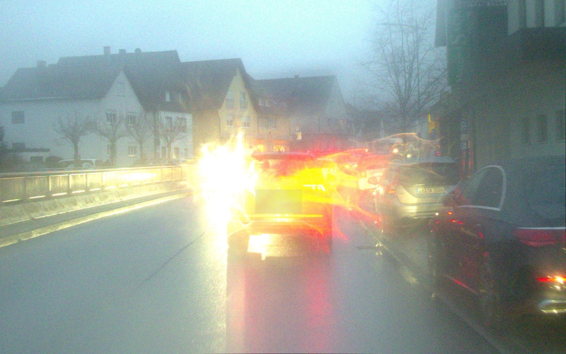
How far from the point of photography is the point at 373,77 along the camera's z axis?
2423 cm

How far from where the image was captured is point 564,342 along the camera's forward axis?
7.69 meters

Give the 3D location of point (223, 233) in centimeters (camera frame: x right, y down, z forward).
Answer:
(-93, 96, 1629)

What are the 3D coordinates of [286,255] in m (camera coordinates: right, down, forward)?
(0.09, 1.29, 15.99)

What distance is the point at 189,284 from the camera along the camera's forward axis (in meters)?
12.1

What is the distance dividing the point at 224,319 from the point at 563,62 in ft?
37.5

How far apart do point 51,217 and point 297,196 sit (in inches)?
317

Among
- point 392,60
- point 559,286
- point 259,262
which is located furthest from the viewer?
point 392,60

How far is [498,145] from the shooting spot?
32358 mm

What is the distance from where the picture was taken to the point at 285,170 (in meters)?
16.3

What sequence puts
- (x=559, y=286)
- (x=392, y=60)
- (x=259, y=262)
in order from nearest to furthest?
(x=559, y=286)
(x=259, y=262)
(x=392, y=60)

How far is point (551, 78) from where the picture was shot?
22315 millimetres

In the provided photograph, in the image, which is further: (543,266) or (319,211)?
(319,211)

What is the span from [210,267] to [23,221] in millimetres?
7595

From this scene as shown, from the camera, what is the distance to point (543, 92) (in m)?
23.2

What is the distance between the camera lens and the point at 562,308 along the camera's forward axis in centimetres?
748

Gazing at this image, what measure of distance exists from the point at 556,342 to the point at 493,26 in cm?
2900

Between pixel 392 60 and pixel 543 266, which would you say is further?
pixel 392 60

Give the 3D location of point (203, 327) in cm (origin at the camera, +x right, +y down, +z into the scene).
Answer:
(-71, 140, 926)

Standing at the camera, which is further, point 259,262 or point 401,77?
point 401,77

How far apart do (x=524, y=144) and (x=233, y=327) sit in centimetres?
1768

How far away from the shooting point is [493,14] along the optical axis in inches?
1389

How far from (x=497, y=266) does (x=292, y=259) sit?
8579 millimetres
